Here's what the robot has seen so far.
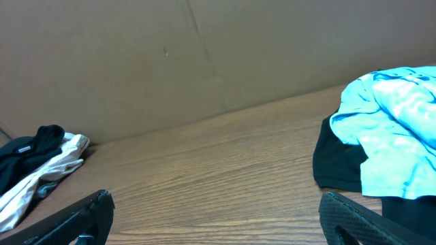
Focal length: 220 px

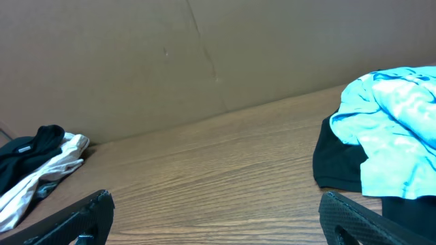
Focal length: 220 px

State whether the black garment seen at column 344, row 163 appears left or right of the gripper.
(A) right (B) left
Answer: (A) right
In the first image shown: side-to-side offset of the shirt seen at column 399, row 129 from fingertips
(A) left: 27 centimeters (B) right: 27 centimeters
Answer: (B) right: 27 centimeters
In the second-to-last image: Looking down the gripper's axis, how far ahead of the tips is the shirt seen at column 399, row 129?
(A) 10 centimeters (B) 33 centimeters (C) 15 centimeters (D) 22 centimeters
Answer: (D) 22 centimeters
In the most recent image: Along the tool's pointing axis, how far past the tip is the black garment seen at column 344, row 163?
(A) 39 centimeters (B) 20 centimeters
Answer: (B) 20 centimeters
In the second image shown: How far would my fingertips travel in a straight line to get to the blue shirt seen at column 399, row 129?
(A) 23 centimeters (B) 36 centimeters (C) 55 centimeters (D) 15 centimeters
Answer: (B) 36 centimeters
